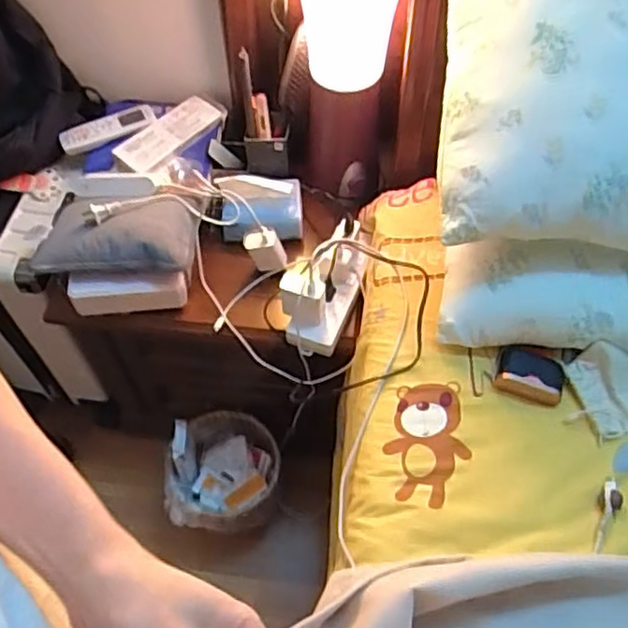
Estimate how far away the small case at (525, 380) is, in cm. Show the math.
Opposite edges: (496, 363), (564, 385)
Physical size ≈ 8.5 cm
Apparent size = √((564 − 496)² + (385 − 363)²) = 71 px
Focal length ≈ 660 px
Distance = focal length × physical size ÷ apparent size = 660 × 8.5 ÷ 71 = 79.0 cm
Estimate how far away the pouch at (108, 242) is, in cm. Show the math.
Opposite edges: (31, 256), (195, 252)
Physical size ≈ 23.7 cm
Apparent size = √((195 − 31)² + (256 − 252)²) = 164 px
Distance = focal length × physical size ÷ apparent size = 660 × 23.7 ÷ 164 = 95.4 cm
